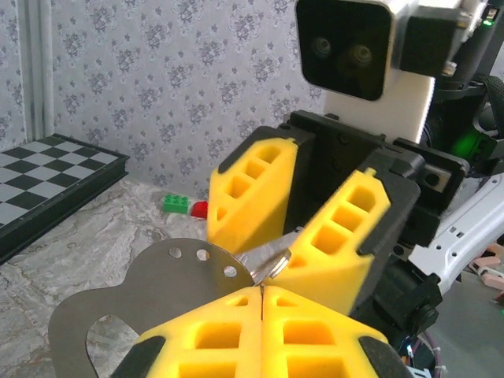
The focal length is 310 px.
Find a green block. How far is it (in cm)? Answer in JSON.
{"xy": [176, 204], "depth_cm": 61.3}
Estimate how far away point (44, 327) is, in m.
0.35
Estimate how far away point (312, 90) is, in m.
0.63
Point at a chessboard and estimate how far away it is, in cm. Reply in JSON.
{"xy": [51, 175], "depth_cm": 54.0}
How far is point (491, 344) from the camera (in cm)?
52.9
